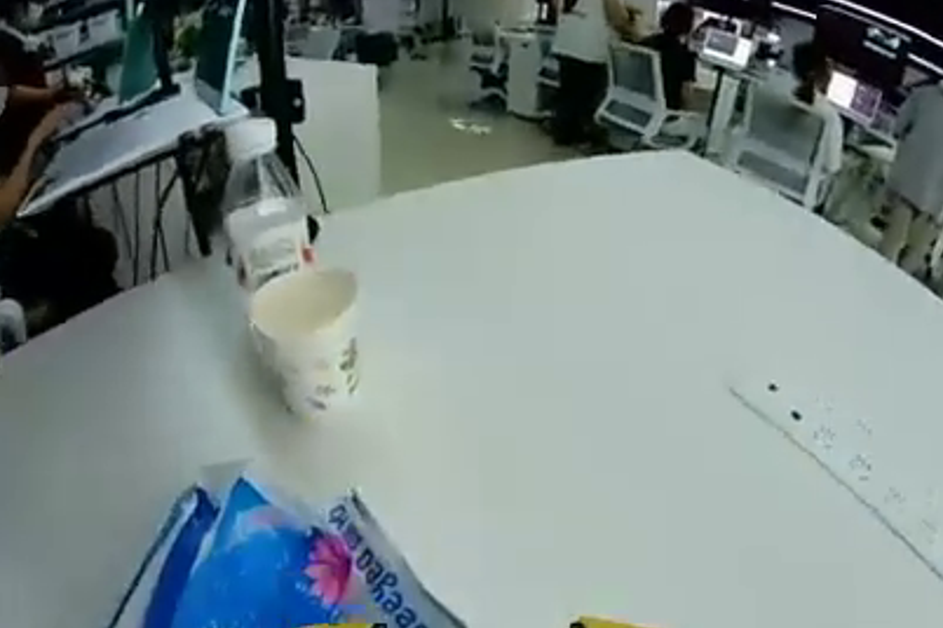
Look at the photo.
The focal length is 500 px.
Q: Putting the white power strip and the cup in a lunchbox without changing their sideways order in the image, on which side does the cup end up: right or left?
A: left
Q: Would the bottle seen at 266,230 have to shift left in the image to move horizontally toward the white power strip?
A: no
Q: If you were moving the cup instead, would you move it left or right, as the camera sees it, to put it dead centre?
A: right
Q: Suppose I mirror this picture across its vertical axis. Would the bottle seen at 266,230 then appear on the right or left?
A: right
